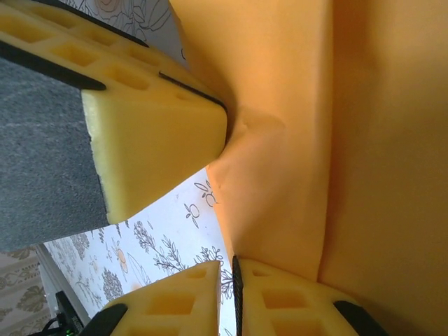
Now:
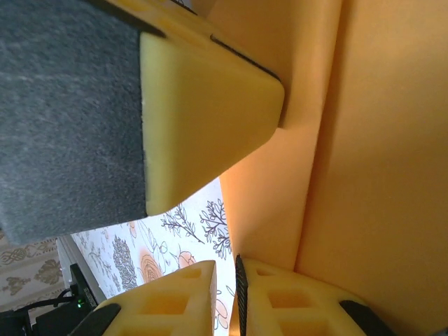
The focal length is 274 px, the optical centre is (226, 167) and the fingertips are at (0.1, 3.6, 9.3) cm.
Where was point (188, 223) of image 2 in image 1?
[183, 265]
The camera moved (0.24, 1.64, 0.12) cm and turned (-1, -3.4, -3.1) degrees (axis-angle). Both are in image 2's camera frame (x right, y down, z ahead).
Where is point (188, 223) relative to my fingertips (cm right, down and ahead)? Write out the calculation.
Same point in image 1: (183, 265)
Lens distortion: small
Without the rotation = (183, 265) rotated by (1, 3.4, 3.1) degrees = (195, 257)
Disparity in y = 257 − 223 = 34 px
Pixels from centre = 257 − 167 = 90 px
Depth = (focal length × move down − pixels from centre × move ahead) ÷ disparity = (274 × 1.64 − 90 × 0.12) ÷ 34 = (449.36 − 10.8) ÷ 34 = 438.56 ÷ 34 = 12.9 cm
Right of the camera = (x − centre x) × depth ÷ focal length = (188 − 226) × 12.9 ÷ 274 = -1.8 cm
Down from the camera = (y − centre y) × depth ÷ focal length = (223 − 167) × 12.9 ÷ 274 = 2.6 cm
From the fingertips = (right, down, depth) − fingertips = (-1.8, 2.6, 12.9) − (0.1, 3.6, 9.3) = (-1.9, -1.0, 3.6) cm
Is that point where the fingertips would close? no
